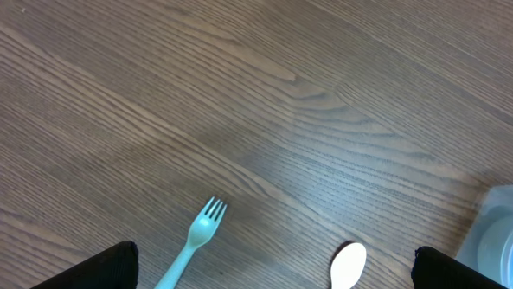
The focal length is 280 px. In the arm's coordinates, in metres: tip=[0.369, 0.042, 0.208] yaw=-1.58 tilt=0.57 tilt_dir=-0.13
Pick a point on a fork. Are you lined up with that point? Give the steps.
Fork: pixel (206, 221)
Where the gripper would land: (261, 208)
Gap right in the image: about -0.059 m
Gap up in the image: about -0.014 m
Image right, in the arm's axes = (cos(yaw), sin(yaw)) = (cos(-1.58), sin(-1.58)) = (-0.009, -1.000)
Image up, in the arm's axes = (-sin(yaw), cos(yaw)) = (1.000, -0.009)
Move = gap right * image right + gap up * image up = -0.059 * (-0.009, -1.000) + (-0.014) * (1.000, -0.009) = (-0.013, 0.059) m
New position = tip + move = (0.369, 0.042) + (-0.013, 0.059) = (0.356, 0.101) m
Length of the move = sqrt((-0.013)^2 + 0.059^2) = 0.060 m
Lined up (within 0.02 m)? 0.060 >= 0.02, so no
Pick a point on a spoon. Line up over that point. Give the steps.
Spoon: pixel (349, 262)
Where the gripper would land: (261, 208)
Gap right in the image: about 0.096 m
Gap up in the image: about -0.057 m
Image right, in the arm's axes = (cos(yaw), sin(yaw)) = (cos(-1.58), sin(-1.58)) = (-0.009, -1.000)
Image up, in the arm's axes = (-sin(yaw), cos(yaw)) = (1.000, -0.009)
Move = gap right * image right + gap up * image up = 0.096 * (-0.009, -1.000) + (-0.057) * (1.000, -0.009) = (-0.058, -0.095) m
New position = tip + move = (0.369, 0.042) + (-0.058, -0.095) = (0.311, -0.053) m
Length of the move = sqrt((-0.058)^2 + (-0.095)^2) = 0.111 m
Lined up already (within 0.02 m)? 0.111 >= 0.02, so no
